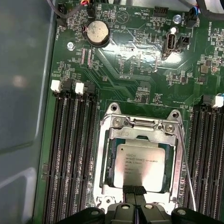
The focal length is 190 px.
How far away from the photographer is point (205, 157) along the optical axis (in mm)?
159

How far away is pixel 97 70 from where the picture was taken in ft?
0.562

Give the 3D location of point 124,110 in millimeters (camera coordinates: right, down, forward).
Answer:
(11, -1, 169)

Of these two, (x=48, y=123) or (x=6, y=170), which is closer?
(x=6, y=170)

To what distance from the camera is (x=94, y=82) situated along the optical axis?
0.562ft

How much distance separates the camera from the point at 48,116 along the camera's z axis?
171mm

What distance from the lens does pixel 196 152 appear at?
161 millimetres

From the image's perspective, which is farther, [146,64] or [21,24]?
[146,64]

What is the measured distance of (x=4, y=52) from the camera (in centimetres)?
11.5

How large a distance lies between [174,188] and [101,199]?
0.217 ft

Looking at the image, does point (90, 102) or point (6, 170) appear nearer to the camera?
point (6, 170)

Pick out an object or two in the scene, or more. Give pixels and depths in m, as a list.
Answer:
- cover [139, 134]: 0.160 m
- cpu [139, 165]: 0.158 m

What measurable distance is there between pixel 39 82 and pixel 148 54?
100mm

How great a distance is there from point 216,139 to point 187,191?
0.175 feet

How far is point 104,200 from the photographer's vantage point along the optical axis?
0.530 ft

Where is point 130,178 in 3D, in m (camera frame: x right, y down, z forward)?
(0.016, 0.057, 0.159)

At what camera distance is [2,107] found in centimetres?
11.9

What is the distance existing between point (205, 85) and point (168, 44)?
4.9cm
